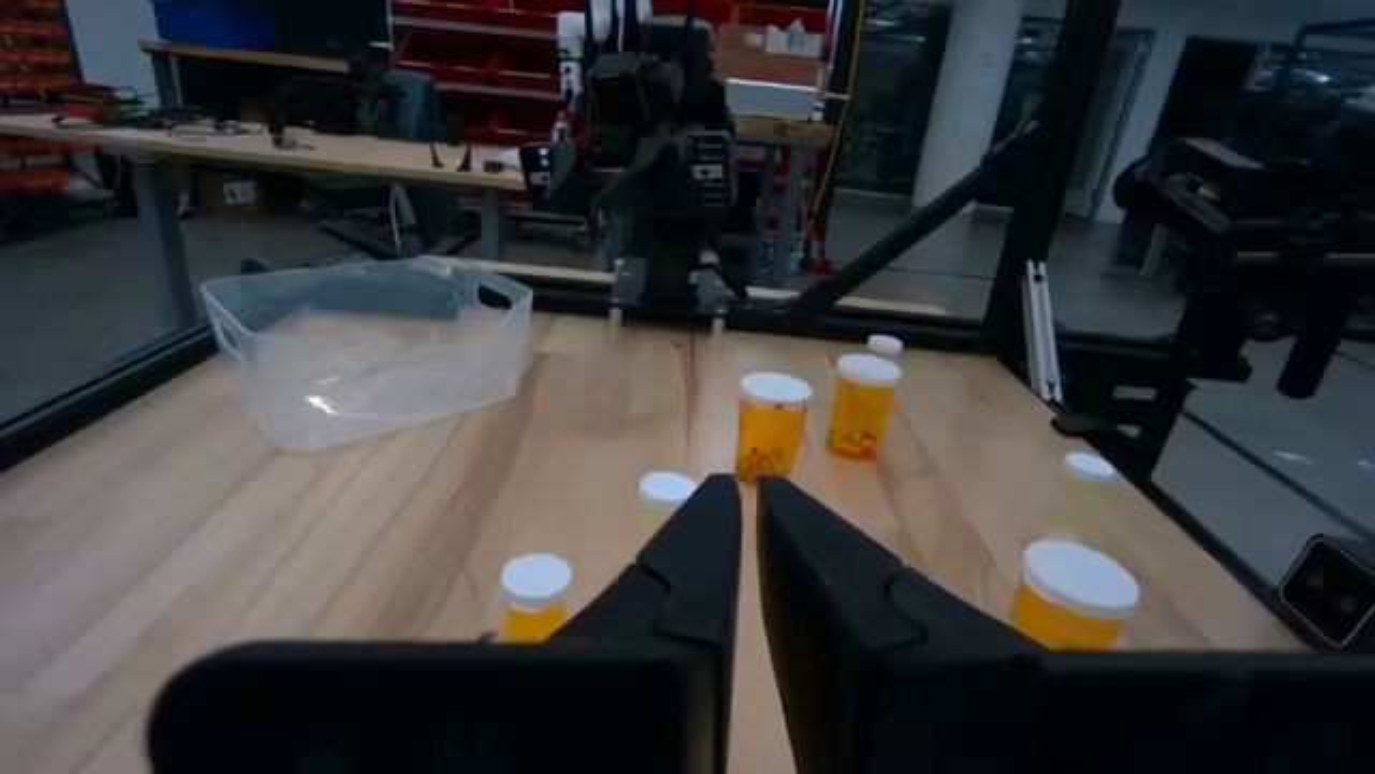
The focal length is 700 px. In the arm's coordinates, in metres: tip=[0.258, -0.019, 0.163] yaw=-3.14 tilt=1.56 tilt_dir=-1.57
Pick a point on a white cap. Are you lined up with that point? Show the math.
White cap: pixel (1077, 579)
Where the gripper would land if lowered straight down: below the image
Error right in the image ≈ 0.163 m
Error up in the image ≈ 0.150 m
Image right, in the arm's axes = (cos(yaw), sin(yaw)) = (cos(-3.14), sin(-3.14)) = (-1.000, -0.002)
Image up, in the arm's axes = (-sin(yaw), cos(yaw)) = (0.002, -1.000)
Move = error right × image right + error up × image up = 0.163 × (-1.000, -0.002) + 0.150 × (0.002, -1.000) = (-0.163, -0.150) m
New position = tip + move = (0.258, -0.019) + (-0.163, -0.150) = (0.095, -0.169) m
Length of the move = √((-0.163)² + (-0.150)²) = 0.222 m
Lined up (within 0.02 m)? 0.222 ≥ 0.02, so no
